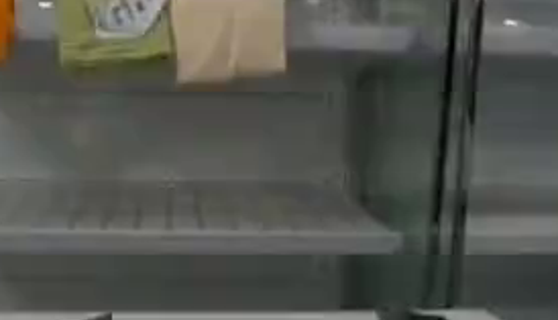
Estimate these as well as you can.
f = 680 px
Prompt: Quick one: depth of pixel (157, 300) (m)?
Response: 1.539 metres

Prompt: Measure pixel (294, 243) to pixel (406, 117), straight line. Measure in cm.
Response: 34.1 centimetres

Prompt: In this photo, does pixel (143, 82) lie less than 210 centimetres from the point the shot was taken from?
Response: yes

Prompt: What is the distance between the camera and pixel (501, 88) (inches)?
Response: 63.4 inches

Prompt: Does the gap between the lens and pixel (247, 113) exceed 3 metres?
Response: no

